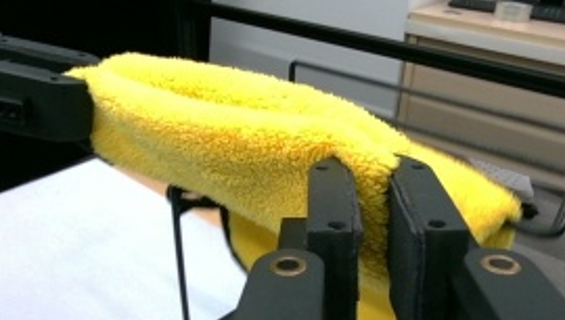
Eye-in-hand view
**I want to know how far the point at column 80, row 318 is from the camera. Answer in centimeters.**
Around 45 centimeters.

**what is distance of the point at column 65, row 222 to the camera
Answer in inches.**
Around 23 inches.

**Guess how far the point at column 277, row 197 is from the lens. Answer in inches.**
Around 5 inches.

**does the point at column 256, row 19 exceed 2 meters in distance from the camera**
No.

